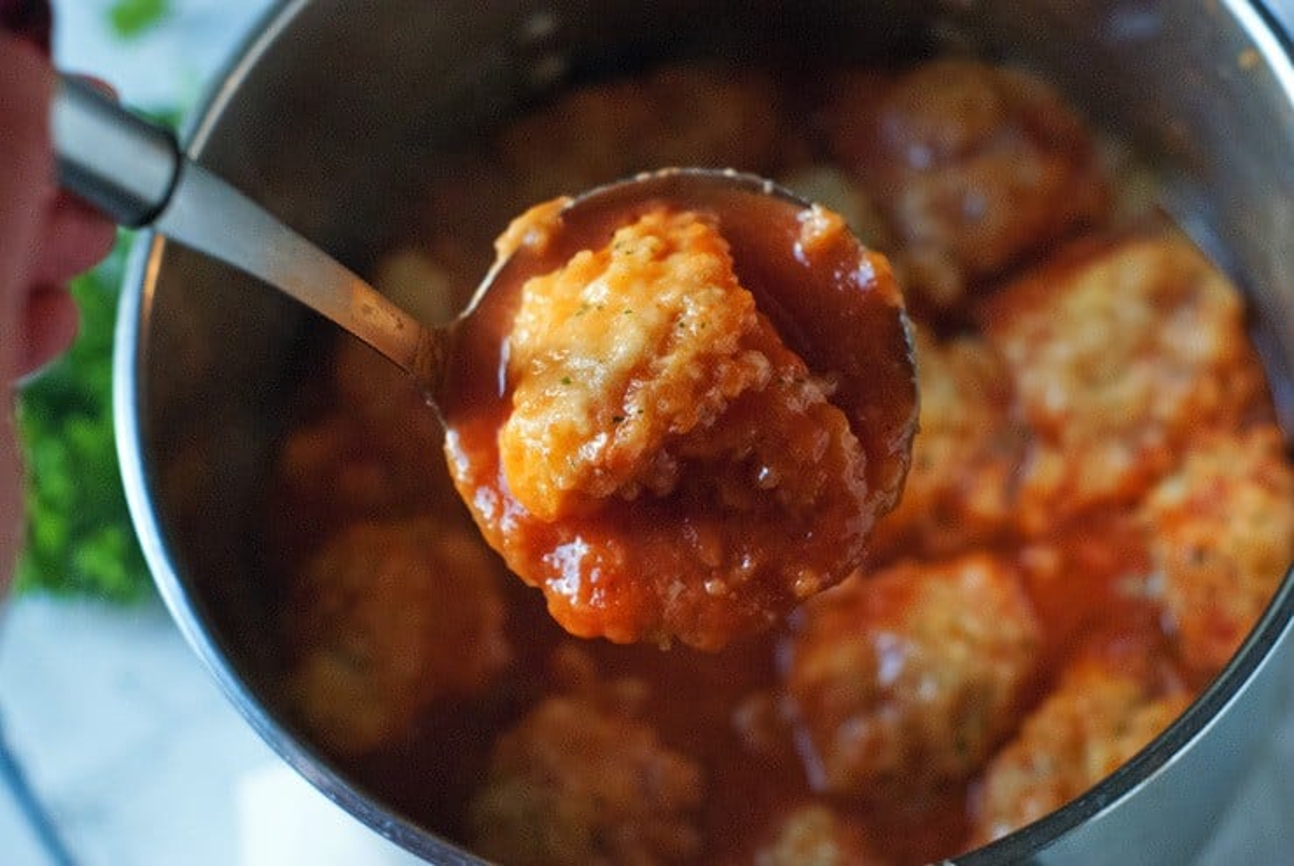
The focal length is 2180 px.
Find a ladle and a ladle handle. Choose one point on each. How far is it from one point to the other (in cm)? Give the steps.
Ladle: at (422, 350), depth ≈ 40.6 cm
Ladle handle: at (219, 221), depth ≈ 37.9 cm
Offset across the image ≈ 3.9 cm
Depth offset = 40.6 - 37.9 = 2.7 cm
Total distance = √(offset across the image² + depth offset²) = √(3.9² + 2.7²) = 4.7 cm
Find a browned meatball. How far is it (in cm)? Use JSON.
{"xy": [1120, 366], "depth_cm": 49.5}
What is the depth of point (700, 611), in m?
0.38
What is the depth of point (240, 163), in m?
0.47
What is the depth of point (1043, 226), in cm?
51.6
